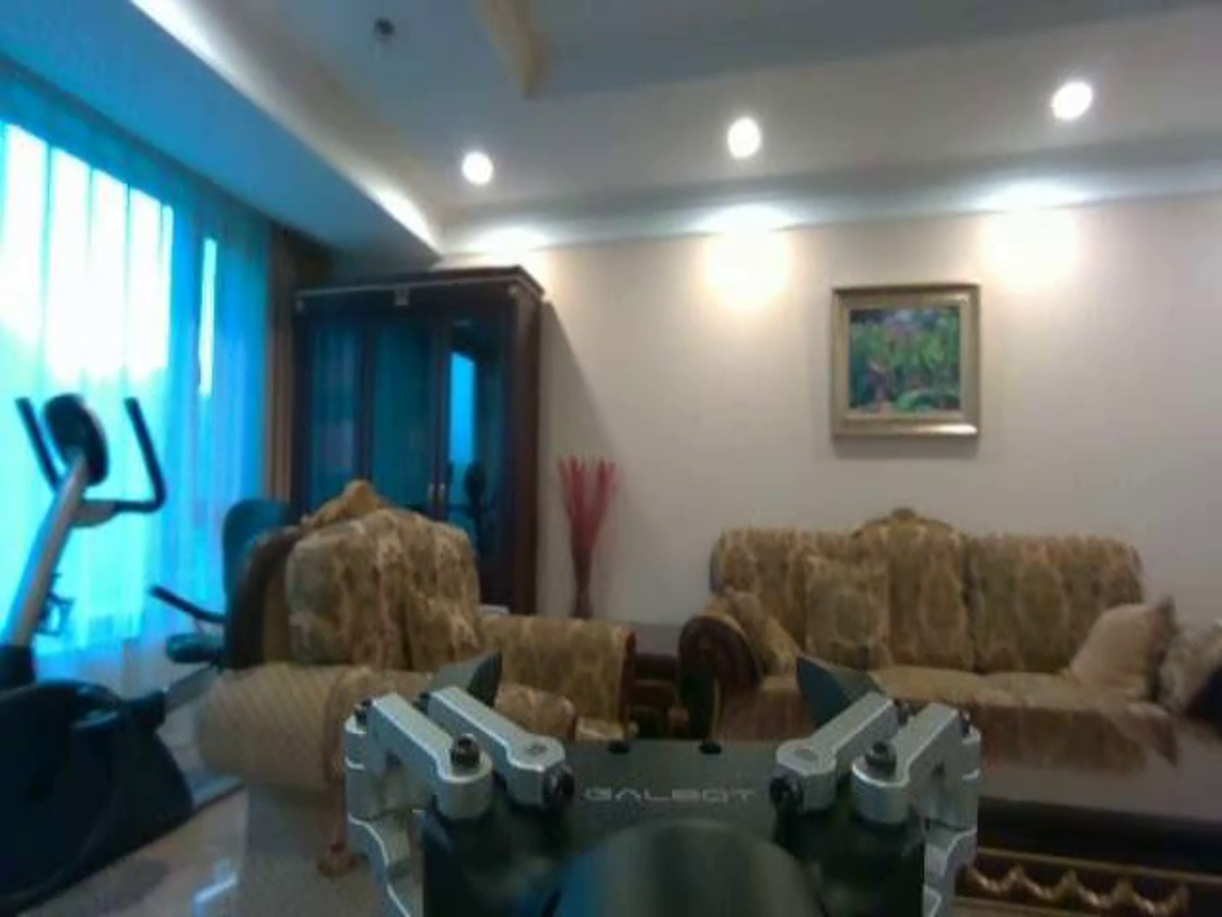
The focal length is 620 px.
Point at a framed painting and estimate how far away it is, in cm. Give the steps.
Pixel: (905, 362)
Opposite edges: (831, 362), (980, 362)
Apparent size = 980 - 831 = 149 px
True size ≈ 80.3 cm
Depth = focal length · true size / apparent size = 620 · 80.3 / 149 = 334.1 cm
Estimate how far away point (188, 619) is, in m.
3.503
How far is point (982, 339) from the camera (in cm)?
347.2
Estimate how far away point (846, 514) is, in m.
3.577
